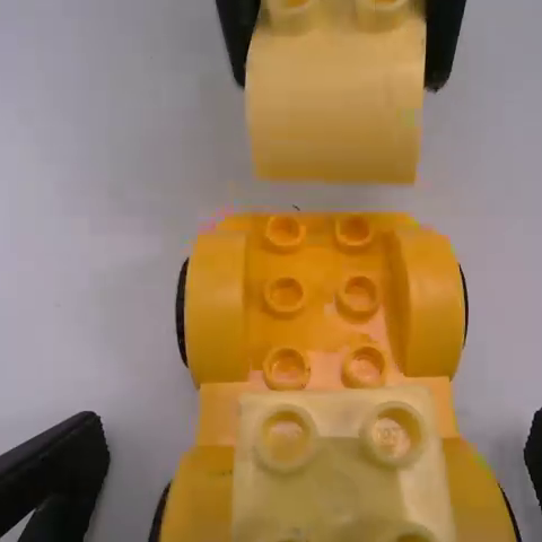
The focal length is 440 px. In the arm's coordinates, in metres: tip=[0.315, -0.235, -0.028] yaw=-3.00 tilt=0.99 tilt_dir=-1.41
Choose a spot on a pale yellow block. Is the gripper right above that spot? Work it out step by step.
Pale yellow block: at (341, 480)
Spot straight below the gripper: (317, 435)
Gap right in the image ≈ 0.004 m
Gap up in the image ≈ -0.012 m
Image right, in the arm's axes = (cos(yaw), sin(yaw)) = (cos(-3.00), sin(-3.00)) = (-0.990, -0.141)
Image up, in the arm's axes = (-sin(yaw), cos(yaw)) = (0.141, -0.990)
Move = gap right · image right + gap up · image up = 0.004 · (-0.990, -0.141) + (-0.012) · (0.141, -0.990) = (-0.006, 0.011) m
Target = tip + move = (0.315, -0.235) + (-0.006, 0.011) = (0.309, -0.224) m
Length of the move = √((-0.006)² + 0.011²) = 0.013 m
Lined up (within 0.02 m)? 0.013 < 0.02, so yes
